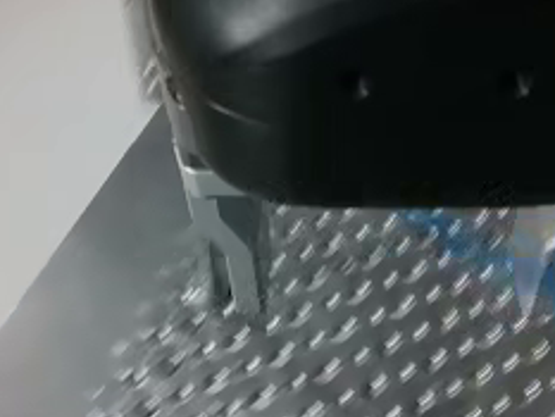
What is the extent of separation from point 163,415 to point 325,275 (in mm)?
92

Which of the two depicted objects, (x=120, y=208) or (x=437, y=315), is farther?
(x=120, y=208)

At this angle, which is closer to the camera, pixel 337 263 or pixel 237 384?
pixel 237 384

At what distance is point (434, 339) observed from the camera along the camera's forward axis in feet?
0.99

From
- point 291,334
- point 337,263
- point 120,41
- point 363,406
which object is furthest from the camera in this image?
point 120,41

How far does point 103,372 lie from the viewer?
29.4 centimetres

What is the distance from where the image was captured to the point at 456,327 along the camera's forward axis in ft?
1.00

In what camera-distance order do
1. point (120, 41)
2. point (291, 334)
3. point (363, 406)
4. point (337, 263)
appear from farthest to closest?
point (120, 41), point (337, 263), point (291, 334), point (363, 406)

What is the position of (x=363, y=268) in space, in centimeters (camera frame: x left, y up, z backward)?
(-3.9, -2.7, -32.4)

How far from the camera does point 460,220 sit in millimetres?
342

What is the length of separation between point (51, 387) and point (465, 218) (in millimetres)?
198

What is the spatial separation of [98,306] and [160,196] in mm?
63

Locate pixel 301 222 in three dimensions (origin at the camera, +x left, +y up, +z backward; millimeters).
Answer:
(-11, -7, -340)

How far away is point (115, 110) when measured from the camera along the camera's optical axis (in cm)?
39.9

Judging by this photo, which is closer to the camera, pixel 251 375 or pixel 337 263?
pixel 251 375

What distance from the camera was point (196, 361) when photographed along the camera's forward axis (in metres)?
0.30

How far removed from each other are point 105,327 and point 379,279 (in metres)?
0.12

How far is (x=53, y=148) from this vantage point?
0.39 m

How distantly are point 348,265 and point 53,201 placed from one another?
0.15 meters

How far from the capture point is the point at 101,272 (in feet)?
1.06

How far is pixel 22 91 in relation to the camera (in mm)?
414

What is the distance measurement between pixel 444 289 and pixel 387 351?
0.04m

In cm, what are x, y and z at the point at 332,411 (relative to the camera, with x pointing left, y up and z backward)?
(-2.2, -8.1, -28.2)
